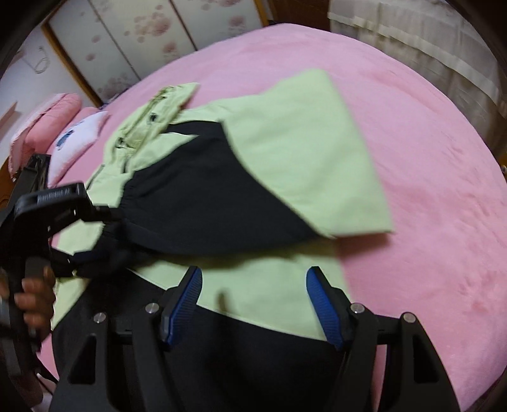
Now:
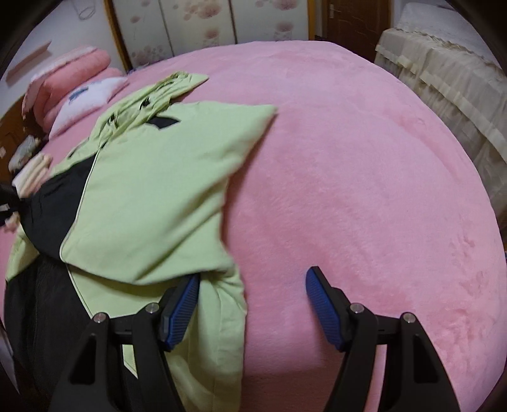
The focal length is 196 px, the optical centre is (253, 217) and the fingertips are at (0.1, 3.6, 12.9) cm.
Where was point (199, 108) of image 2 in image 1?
[212, 108]
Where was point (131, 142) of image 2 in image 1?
[159, 152]
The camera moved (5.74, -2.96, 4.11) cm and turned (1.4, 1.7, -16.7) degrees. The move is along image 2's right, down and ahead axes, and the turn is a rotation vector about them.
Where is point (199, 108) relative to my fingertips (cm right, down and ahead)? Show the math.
Same point in image 1: (212, 108)
Lens distortion: too large to triangulate
Estimated depth: about 24.5 cm
Right of the camera: about -7.8 cm
Down from the camera: about -16.0 cm
Offset = (right, down, depth) - fingertips = (-7.8, -16.0, 24.5) - (0.1, 3.6, 12.9) = (-7.9, -19.6, 11.6) cm
Between the fingers? no
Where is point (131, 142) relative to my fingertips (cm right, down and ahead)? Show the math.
Same point in image 1: (159, 152)
Lens distortion: too large to triangulate
Estimated depth: about 22.8 cm
Right of the camera: about -17.8 cm
Down from the camera: about -10.9 cm
Offset = (right, down, depth) - fingertips = (-17.8, -10.9, 22.8) - (0.1, 3.6, 12.9) = (-17.9, -14.5, 9.9) cm
Between the fingers? no
